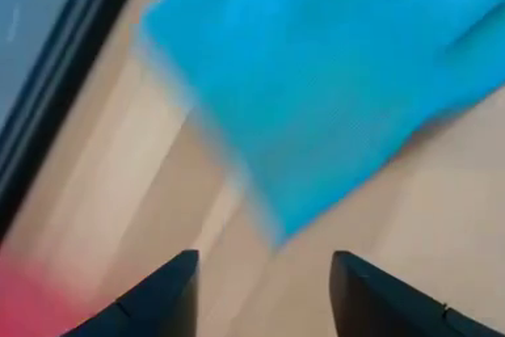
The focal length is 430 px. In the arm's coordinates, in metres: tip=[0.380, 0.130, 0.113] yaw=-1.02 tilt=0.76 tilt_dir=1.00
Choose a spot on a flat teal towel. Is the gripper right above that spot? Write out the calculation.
Flat teal towel: at (354, 79)
Going straight down, the gripper lands at: (337, 306)
Gap right in the picture ≈ 0.021 m
Gap up in the picture ≈ 0.116 m
Picture right, in the arm's axes = (cos(yaw), sin(yaw)) = (cos(-1.02), sin(-1.02)) = (0.523, -0.852)
Picture up, in the arm's axes = (-sin(yaw), cos(yaw)) = (0.852, 0.523)
Move = gap right × picture right + gap up × picture up = 0.021 × (0.523, -0.852) + 0.116 × (0.852, 0.523) = (0.110, 0.043) m
New position = tip + move = (0.380, 0.130) + (0.110, 0.043) = (0.490, 0.173) m
Distance to move = √(0.110² + 0.043²) = 0.118 m
Lined up (within 0.02 m)? 0.118 ≥ 0.02, so no
